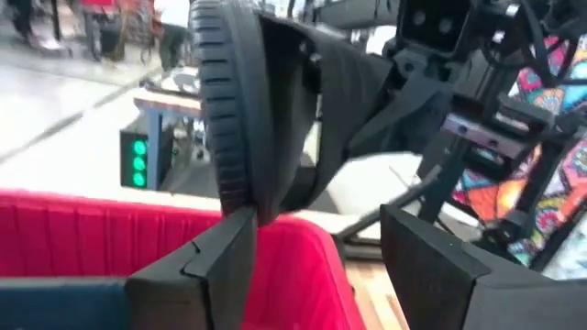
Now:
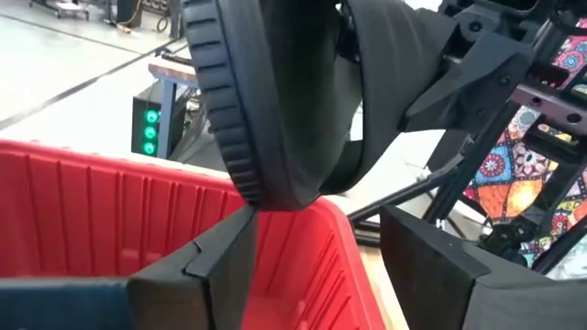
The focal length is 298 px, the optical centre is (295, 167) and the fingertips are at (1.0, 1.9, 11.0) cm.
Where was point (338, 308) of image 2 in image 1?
[328, 328]
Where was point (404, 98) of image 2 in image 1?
[349, 129]
